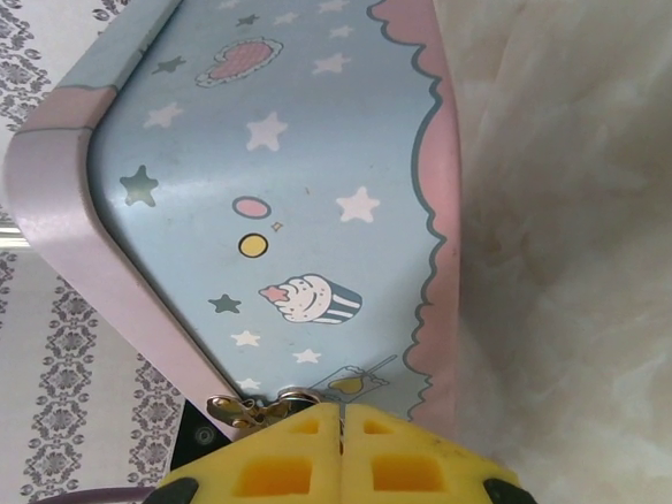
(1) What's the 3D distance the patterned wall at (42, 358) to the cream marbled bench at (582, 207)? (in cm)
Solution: Roughly 79.0cm
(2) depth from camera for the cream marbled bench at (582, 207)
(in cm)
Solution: Roughly 15.1cm
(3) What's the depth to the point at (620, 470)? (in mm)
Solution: Roughly 135mm
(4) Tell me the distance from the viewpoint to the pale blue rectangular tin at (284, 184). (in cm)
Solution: Roughly 6.5cm
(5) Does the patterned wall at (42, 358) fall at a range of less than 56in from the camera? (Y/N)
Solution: Y
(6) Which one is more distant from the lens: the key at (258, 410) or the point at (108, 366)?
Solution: The point at (108, 366)
